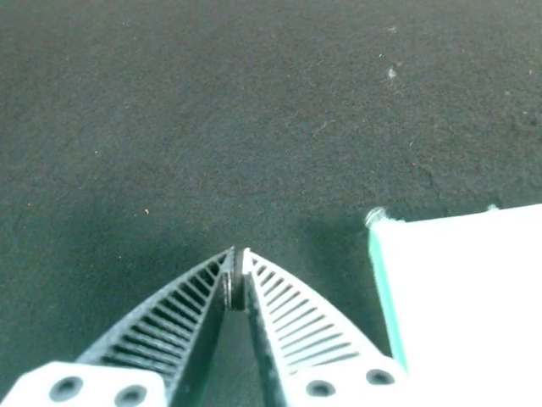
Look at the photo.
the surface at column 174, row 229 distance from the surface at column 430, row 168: 0.135 metres
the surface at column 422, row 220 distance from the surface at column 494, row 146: 0.060 metres
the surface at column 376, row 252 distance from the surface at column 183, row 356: 0.117 metres
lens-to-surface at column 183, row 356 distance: 0.086 metres
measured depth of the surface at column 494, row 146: 0.200 metres
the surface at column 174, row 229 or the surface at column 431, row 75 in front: the surface at column 174, row 229
